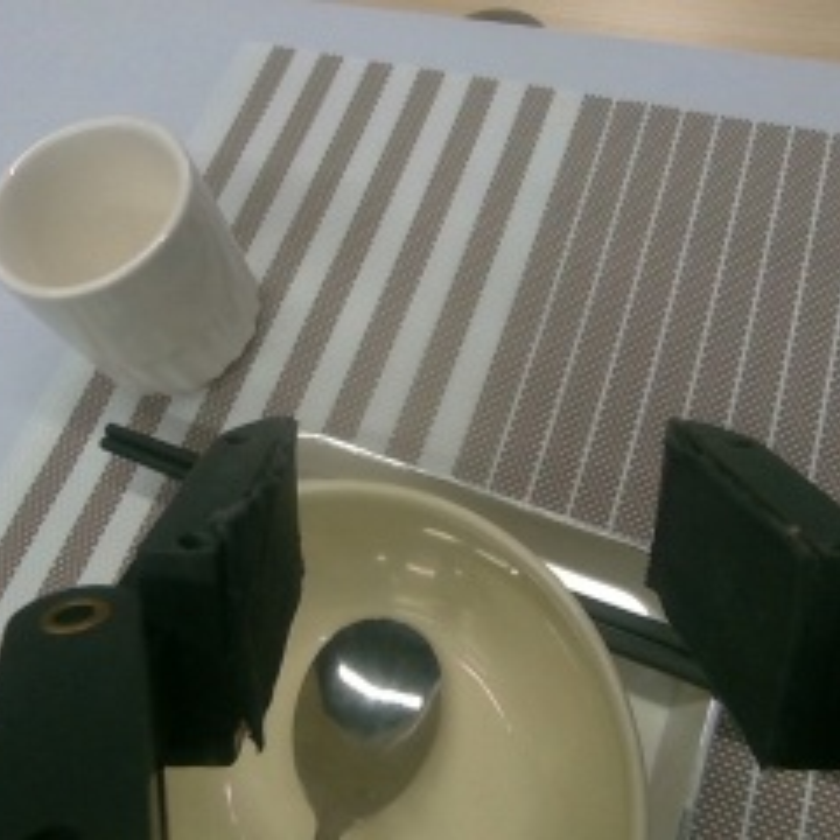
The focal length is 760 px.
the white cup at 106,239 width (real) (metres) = 0.059
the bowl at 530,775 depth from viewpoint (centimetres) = 18.6
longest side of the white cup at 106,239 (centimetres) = 8.7
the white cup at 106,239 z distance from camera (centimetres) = 24.7
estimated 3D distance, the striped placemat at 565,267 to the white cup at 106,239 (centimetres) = 15.3
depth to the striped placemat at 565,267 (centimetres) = 26.2
